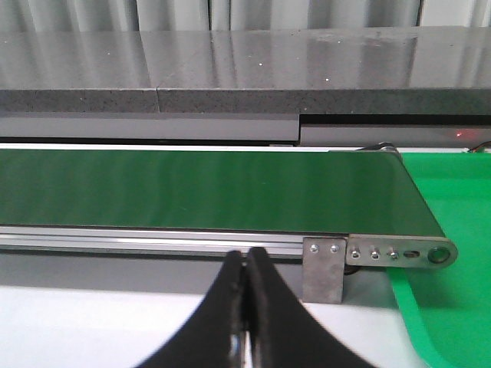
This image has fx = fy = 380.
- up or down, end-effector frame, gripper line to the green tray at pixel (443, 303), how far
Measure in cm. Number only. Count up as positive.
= -14.4
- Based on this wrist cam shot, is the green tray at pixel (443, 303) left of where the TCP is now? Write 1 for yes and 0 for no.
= 0
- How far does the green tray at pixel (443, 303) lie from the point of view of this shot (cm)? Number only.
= 32.2
